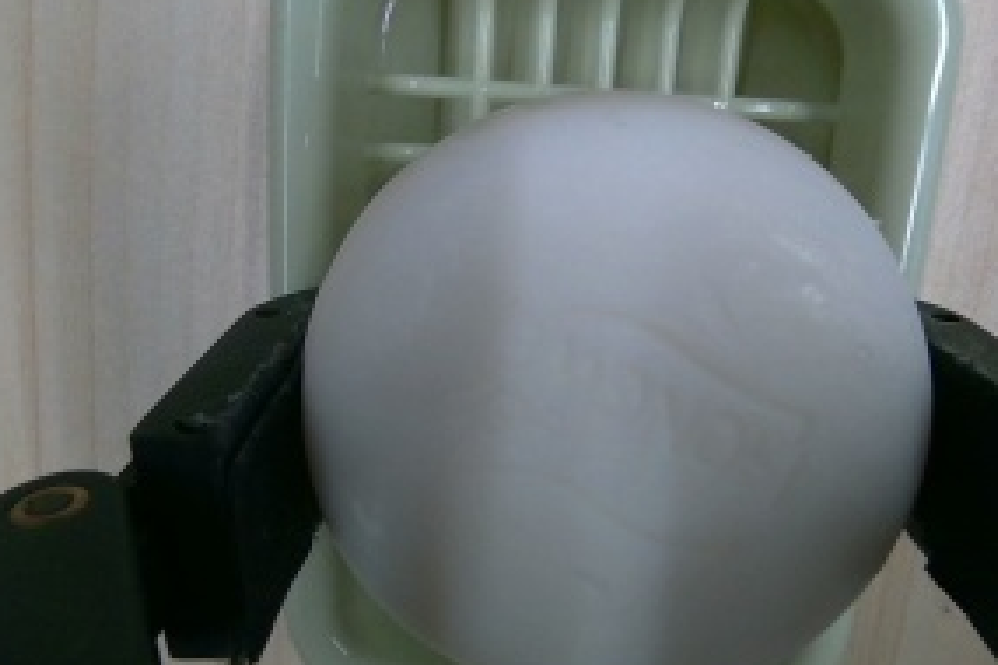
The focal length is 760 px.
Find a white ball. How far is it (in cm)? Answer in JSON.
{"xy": [618, 383], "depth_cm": 6.8}
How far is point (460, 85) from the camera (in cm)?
11.0
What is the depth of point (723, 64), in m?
0.107
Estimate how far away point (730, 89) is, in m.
0.108
